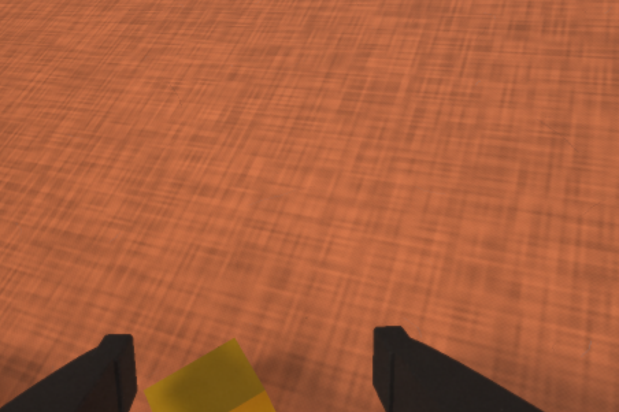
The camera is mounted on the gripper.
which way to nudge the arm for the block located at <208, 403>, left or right Left, judging by the image.
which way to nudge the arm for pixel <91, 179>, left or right Left, judging by the image.
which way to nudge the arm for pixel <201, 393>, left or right Left, judging by the image.
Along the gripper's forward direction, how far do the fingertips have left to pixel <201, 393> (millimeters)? Close to 6mm.
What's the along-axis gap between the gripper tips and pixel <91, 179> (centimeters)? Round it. About 12cm along the axis.
